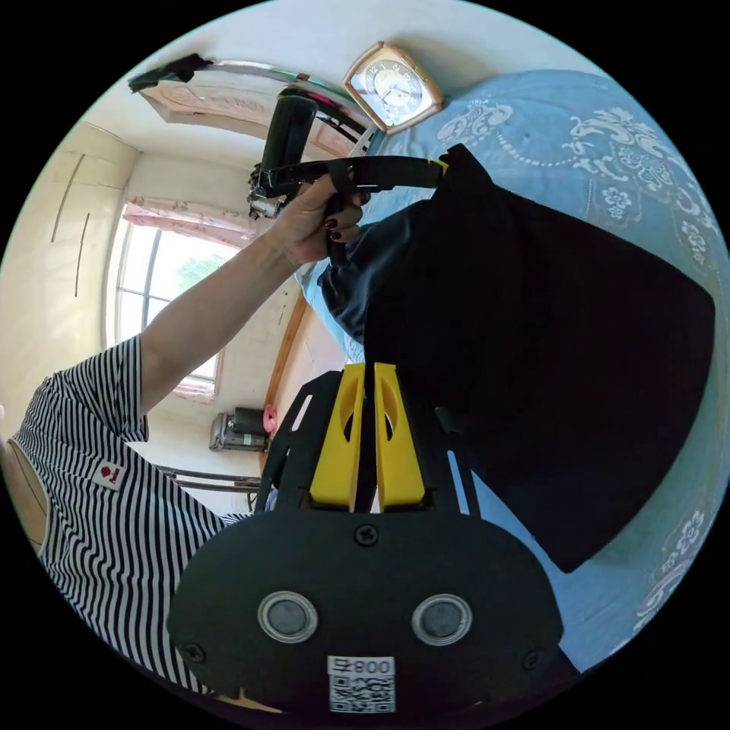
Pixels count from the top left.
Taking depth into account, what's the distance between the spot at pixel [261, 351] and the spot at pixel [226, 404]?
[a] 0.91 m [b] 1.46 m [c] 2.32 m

b

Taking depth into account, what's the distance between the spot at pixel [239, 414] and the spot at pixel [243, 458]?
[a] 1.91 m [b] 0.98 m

b

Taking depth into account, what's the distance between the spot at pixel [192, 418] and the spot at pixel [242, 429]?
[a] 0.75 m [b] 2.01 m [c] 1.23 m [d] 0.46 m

c

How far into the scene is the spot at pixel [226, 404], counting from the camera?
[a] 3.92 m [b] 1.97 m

a

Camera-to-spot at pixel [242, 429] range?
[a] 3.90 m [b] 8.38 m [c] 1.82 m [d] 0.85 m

a

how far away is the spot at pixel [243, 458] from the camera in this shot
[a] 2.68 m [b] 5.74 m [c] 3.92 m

c

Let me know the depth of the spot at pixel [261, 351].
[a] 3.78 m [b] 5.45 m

a

